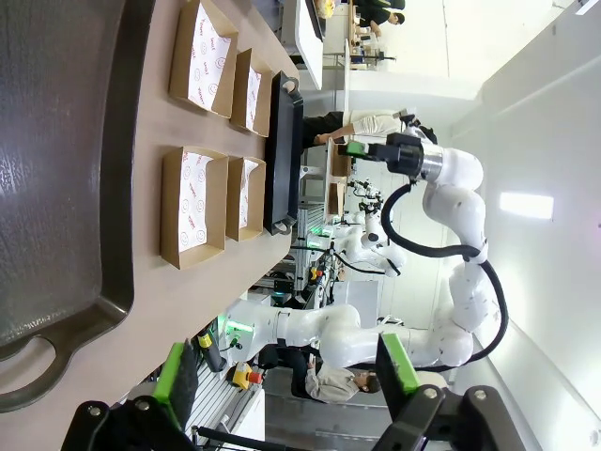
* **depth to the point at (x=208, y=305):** 0.548 m.
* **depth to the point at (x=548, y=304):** 2.210 m.
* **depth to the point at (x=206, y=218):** 0.498 m.
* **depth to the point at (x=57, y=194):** 0.226 m.
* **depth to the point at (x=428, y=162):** 0.680 m.
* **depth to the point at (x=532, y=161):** 2.561 m.
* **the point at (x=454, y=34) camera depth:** 3.489 m.
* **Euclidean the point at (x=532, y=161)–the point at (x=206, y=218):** 3.180 m.
